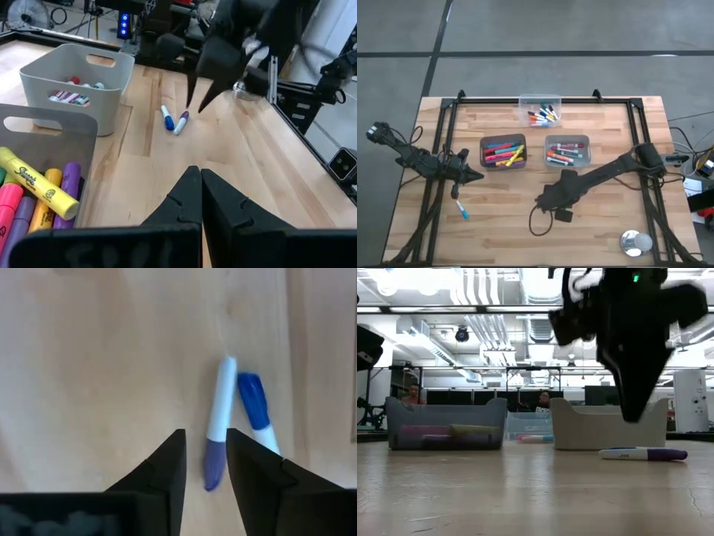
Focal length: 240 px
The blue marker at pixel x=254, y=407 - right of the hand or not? Yes
